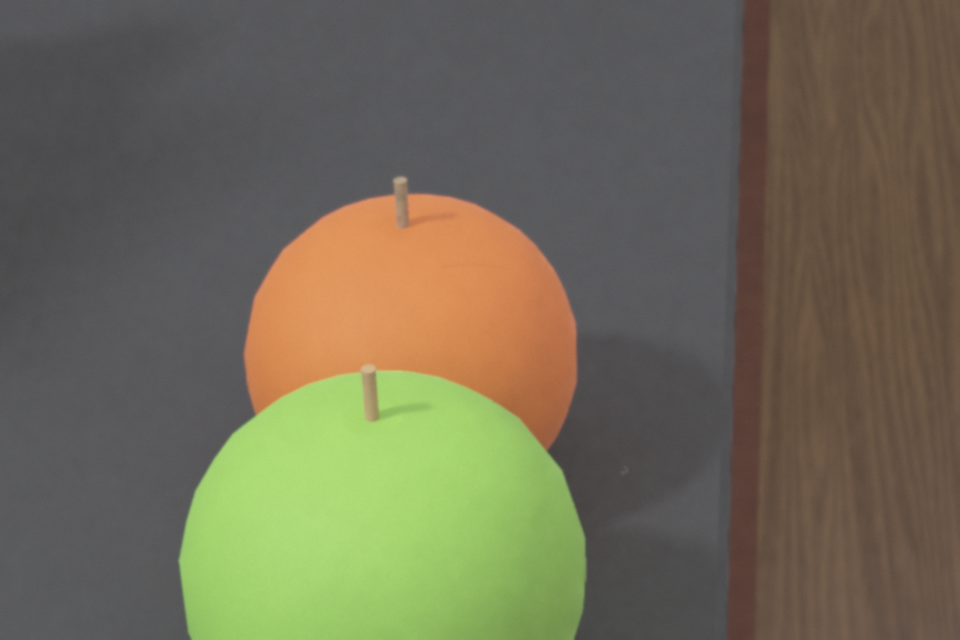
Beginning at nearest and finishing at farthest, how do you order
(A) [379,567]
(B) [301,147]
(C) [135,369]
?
(A) [379,567]
(C) [135,369]
(B) [301,147]

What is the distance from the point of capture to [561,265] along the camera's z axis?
610 millimetres

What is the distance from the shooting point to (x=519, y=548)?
1.457 feet

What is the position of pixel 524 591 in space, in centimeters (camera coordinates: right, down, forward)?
(0.7, 4.5, 44.4)

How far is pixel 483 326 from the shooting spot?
0.500 m

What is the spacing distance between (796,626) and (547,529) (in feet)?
4.094

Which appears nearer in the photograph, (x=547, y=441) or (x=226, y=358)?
(x=547, y=441)

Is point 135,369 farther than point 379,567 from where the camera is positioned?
Yes

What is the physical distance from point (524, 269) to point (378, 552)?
3.70 inches

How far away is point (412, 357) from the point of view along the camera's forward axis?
1.627 feet

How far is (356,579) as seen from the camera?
43.4cm

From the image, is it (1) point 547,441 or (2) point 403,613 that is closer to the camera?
(2) point 403,613

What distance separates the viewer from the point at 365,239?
510 millimetres

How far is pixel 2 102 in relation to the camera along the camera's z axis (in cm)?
68.5

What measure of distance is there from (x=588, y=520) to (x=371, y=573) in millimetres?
105

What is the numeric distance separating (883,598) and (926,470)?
140mm

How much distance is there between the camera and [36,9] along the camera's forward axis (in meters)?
0.728

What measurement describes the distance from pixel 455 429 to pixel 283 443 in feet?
0.096

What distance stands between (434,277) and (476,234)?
1.6 centimetres

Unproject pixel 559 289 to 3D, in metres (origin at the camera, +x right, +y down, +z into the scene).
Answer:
(0.016, -0.006, 0.522)

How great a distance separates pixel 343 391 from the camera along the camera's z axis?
18.12 inches

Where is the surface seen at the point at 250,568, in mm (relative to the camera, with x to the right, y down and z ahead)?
(-38, 41, 441)

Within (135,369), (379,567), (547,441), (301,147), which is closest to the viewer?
(379,567)
